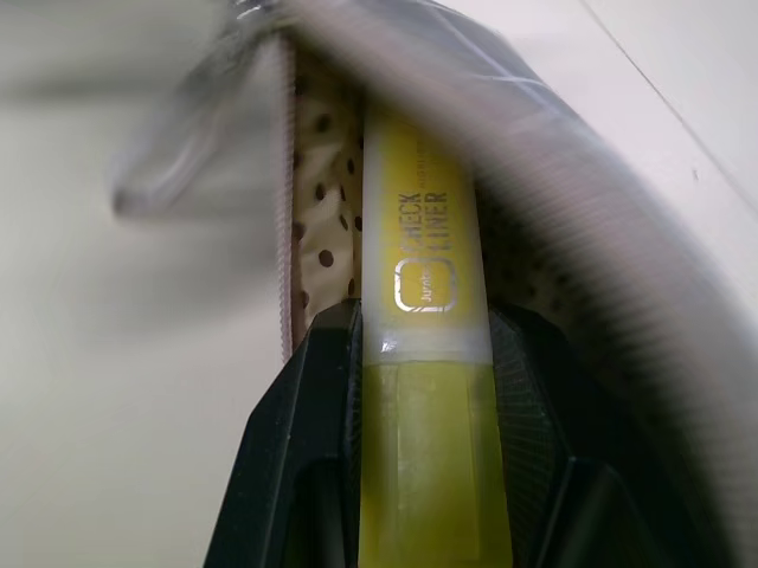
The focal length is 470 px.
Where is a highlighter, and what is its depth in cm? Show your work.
Location: (416, 355)
Edges: (364, 334), (489, 334)
Apparent size = 489 - 364 = 125 px
Actual size ~ 2.3 cm
Distance from the camera = focal length * actual size / apparent size = 470 * 2.3 / 125 = 8.6 cm
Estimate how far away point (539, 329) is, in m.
0.08
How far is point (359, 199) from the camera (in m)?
0.10
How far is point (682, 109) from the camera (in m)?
0.23
